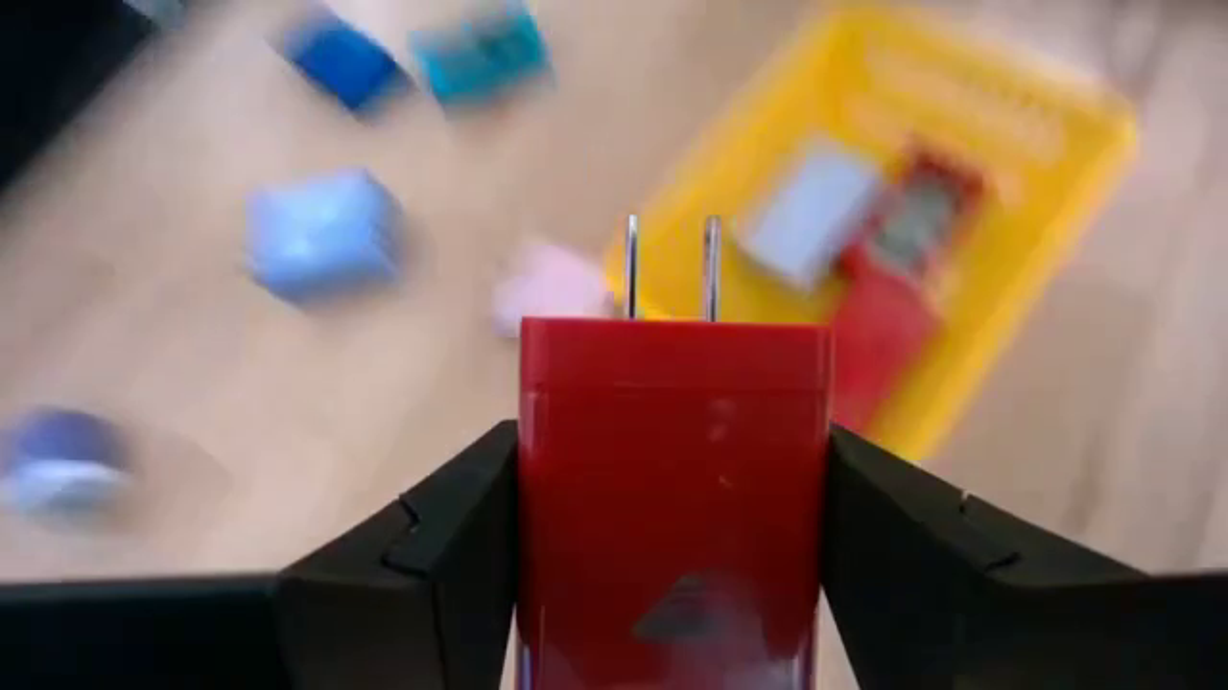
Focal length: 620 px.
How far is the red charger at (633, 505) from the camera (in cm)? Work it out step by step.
True size ≈ 4.1 cm
Edge pixels: (521, 502), (820, 511)
Apparent size = √((820 - 521)² + (511 - 502)²) = 299 px
Depth = focal length · true size / apparent size = 620 · 4.1 / 299 = 8.5 cm
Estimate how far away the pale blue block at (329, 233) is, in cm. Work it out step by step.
True size ≈ 6.7 cm
Edge pixels: (248, 251), (400, 218)
Apparent size = √((400 - 248)² + (251 - 218)²) = 156 px
Depth = focal length · true size / apparent size = 620 · 6.7 / 156 = 26.6 cm
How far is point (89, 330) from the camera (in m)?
0.304
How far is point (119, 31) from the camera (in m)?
0.376
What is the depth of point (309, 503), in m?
0.256
